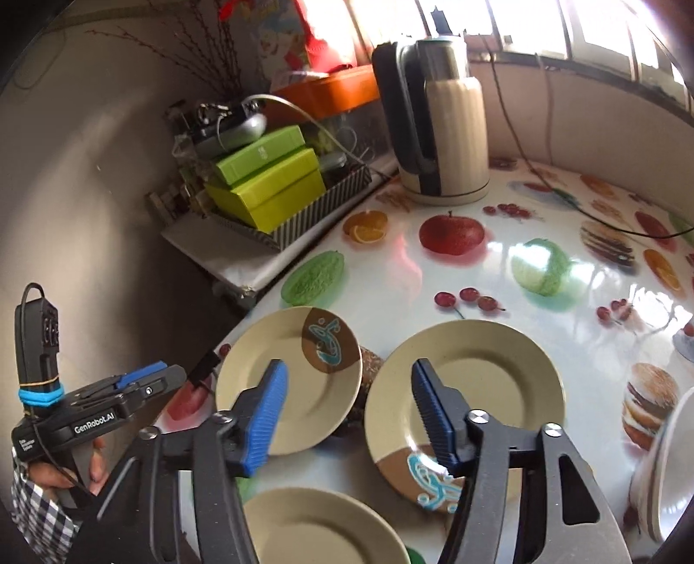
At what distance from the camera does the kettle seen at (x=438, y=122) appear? 25.9 centimetres
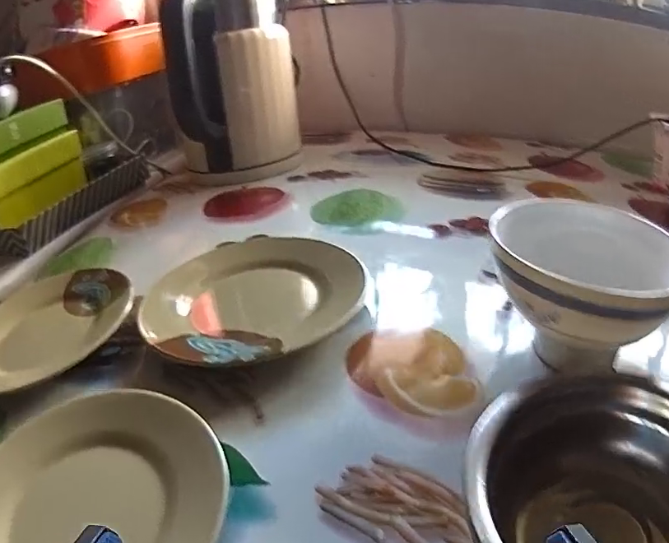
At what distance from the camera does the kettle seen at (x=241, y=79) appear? 51.9 centimetres
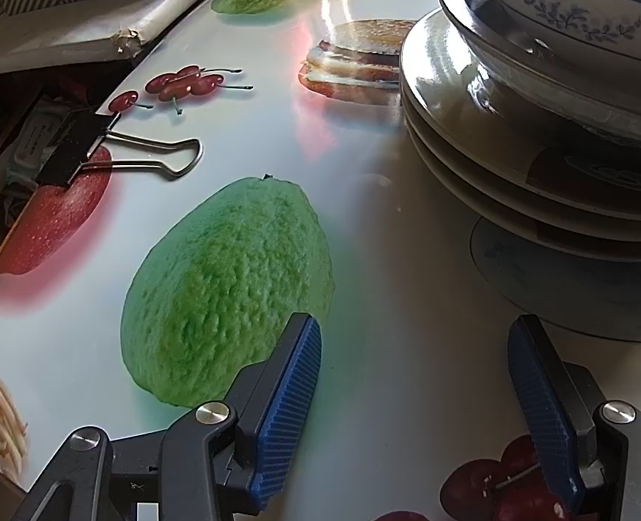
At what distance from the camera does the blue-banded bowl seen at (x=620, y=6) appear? 7.6 centimetres
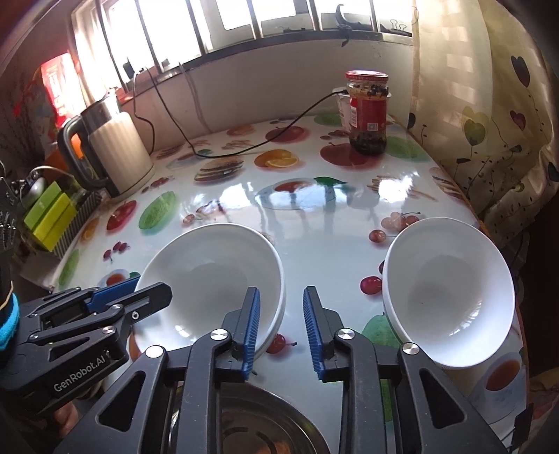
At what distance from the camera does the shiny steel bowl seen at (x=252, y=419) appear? 10.6 centimetres
